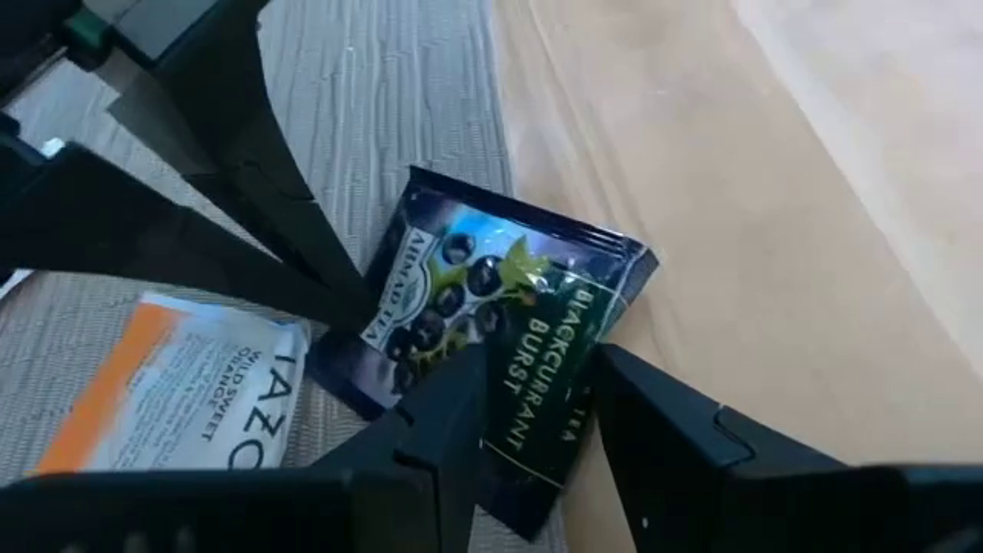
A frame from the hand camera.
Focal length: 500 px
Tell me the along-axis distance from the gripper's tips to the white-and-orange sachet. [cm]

2.7

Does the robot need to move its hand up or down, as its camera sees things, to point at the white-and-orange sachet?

down

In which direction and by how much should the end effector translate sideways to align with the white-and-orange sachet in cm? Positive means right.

-10.9

